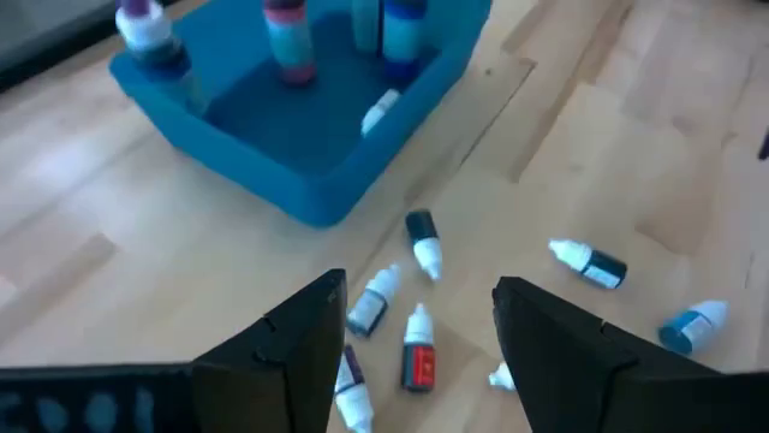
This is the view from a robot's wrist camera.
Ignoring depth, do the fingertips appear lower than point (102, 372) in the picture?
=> No.
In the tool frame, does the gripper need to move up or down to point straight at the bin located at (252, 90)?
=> The gripper should go up.
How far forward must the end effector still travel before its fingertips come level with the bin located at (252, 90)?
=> 28.4 centimeters ahead.
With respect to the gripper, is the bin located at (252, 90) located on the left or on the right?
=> Should be left.
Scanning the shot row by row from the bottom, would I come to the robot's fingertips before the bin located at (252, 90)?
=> Yes.
